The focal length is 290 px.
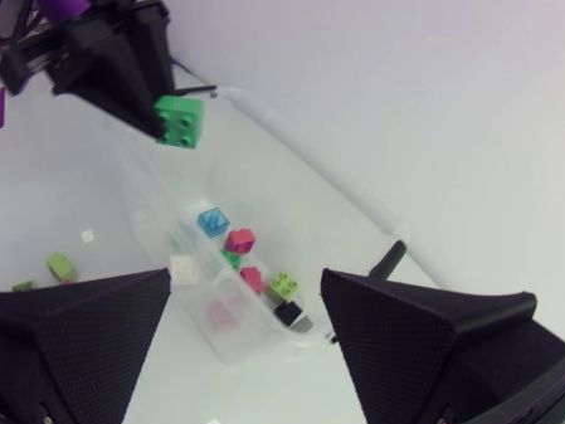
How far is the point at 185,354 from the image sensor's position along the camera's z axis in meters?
0.271

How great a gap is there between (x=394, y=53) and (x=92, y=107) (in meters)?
0.637

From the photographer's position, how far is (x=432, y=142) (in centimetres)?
45.6

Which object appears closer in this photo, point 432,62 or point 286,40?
point 432,62

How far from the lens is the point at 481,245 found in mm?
443

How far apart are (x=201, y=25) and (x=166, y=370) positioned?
860 mm

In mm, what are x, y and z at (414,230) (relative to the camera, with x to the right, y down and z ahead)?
(265, 39, 530)

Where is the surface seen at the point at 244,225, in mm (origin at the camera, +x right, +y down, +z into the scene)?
(-53, 20, 403)

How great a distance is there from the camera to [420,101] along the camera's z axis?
1.453ft

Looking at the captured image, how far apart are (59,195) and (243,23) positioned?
58.9 centimetres

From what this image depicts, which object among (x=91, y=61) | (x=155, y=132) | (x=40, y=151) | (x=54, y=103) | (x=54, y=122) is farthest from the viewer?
(x=54, y=103)

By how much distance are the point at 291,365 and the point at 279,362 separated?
0.014 m

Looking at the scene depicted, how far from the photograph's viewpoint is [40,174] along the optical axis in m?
0.340

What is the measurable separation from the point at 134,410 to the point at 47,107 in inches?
24.86

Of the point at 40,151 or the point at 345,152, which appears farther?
the point at 345,152

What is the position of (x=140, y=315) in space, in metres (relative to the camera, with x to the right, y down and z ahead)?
(-0.037, 0.028, 0.065)

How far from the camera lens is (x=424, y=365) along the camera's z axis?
0.164ft

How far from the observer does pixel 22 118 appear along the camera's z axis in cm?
39.7

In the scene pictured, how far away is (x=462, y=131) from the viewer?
413 mm

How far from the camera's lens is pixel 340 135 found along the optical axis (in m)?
0.570

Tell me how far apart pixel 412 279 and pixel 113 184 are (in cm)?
54.0

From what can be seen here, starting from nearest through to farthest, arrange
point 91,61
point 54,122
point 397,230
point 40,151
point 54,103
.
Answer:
point 91,61 < point 397,230 < point 40,151 < point 54,122 < point 54,103

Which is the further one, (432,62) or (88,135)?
(88,135)
